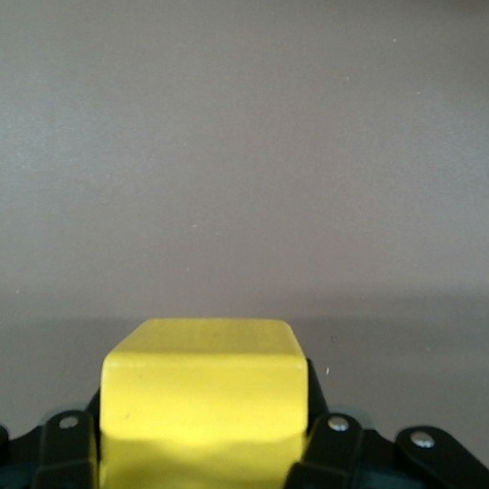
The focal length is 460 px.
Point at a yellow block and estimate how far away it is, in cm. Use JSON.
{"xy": [204, 396], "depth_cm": 10.8}
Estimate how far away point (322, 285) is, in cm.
24.5
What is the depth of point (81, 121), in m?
0.244
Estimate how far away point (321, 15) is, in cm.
24.5
